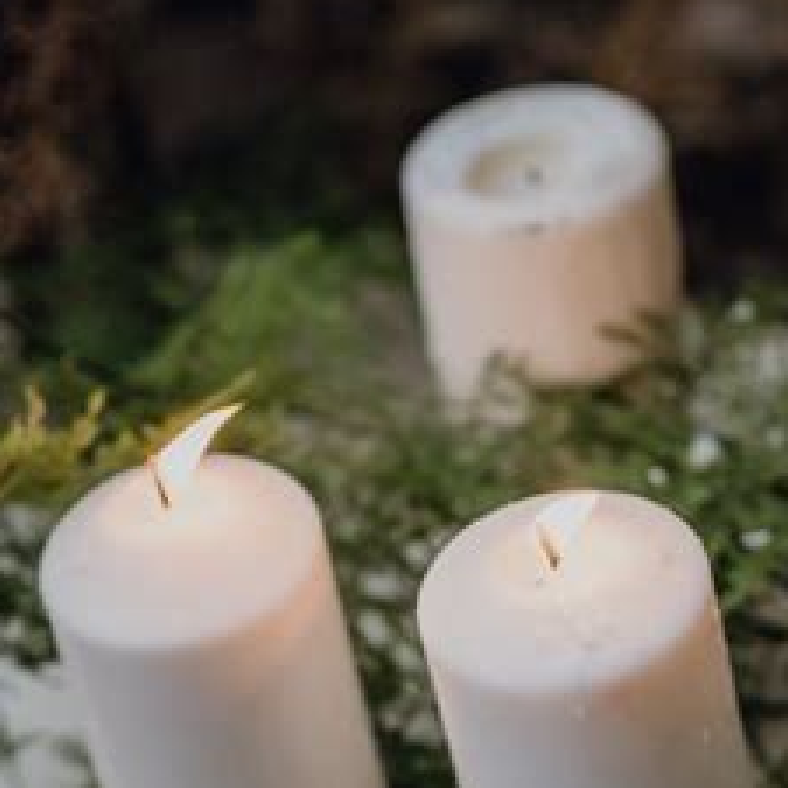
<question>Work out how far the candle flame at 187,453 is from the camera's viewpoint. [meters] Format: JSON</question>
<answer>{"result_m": 0.927}</answer>
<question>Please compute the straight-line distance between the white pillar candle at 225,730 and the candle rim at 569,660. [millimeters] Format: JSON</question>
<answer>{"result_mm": 98}</answer>
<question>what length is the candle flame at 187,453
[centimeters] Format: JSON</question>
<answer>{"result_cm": 2.9}</answer>
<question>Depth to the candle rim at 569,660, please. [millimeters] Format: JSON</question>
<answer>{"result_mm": 869}</answer>
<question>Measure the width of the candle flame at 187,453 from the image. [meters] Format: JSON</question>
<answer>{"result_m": 0.009}</answer>
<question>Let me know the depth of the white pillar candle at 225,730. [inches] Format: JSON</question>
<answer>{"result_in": 36.2}</answer>
